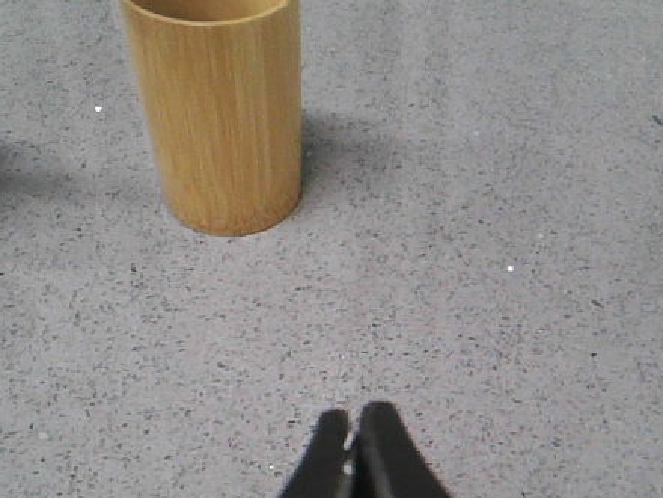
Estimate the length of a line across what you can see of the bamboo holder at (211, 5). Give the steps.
Physical size ≈ 7.5 cm
Opposite edges: (144, 104), (299, 66)
Apparent size = √((299 − 144)² + (104 − 66)²) = 160 px
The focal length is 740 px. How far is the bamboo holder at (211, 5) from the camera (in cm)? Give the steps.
Distance = focal length × physical size ÷ apparent size = 740 × 7.5 ÷ 160 = 34.7 cm
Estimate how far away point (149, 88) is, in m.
0.34
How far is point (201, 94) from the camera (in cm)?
33.3
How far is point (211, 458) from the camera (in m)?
0.32
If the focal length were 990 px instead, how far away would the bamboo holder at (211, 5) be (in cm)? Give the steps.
Distance = focal length × physical size ÷ apparent size = 990 × 7.5 ÷ 160 = 46.4 cm
